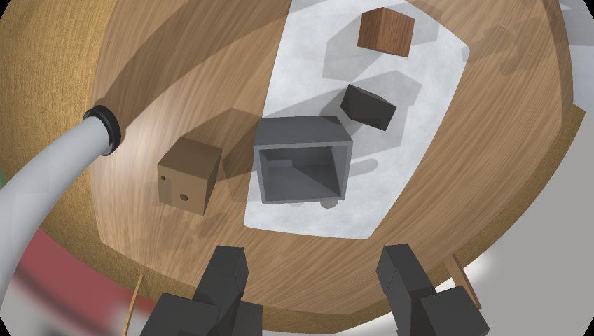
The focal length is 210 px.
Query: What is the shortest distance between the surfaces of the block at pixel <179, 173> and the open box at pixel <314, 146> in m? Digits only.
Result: 0.06
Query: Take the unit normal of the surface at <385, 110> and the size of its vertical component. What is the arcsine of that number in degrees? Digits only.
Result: 90
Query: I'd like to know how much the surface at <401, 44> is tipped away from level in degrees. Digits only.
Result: 0
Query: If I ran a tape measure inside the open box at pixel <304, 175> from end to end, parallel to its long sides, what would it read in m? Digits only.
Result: 0.09
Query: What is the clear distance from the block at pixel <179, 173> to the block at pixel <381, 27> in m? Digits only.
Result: 0.23
